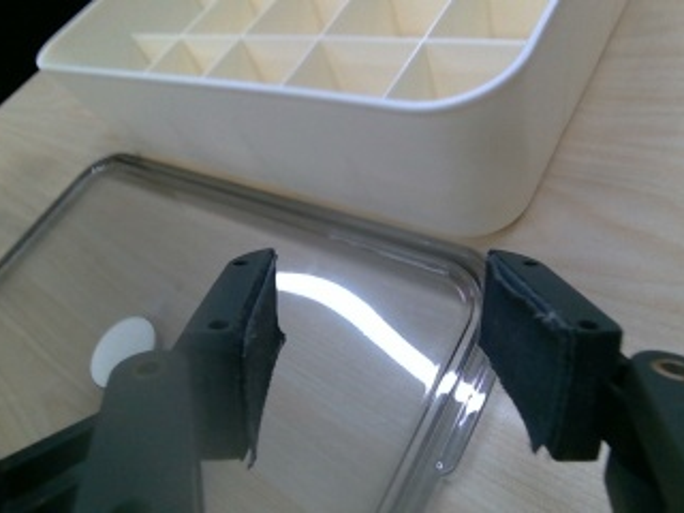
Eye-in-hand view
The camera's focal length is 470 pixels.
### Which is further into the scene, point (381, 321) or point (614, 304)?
point (381, 321)

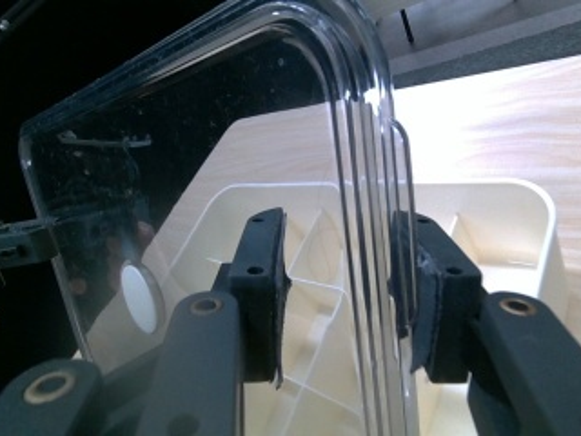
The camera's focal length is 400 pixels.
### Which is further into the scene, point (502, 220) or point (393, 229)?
point (502, 220)

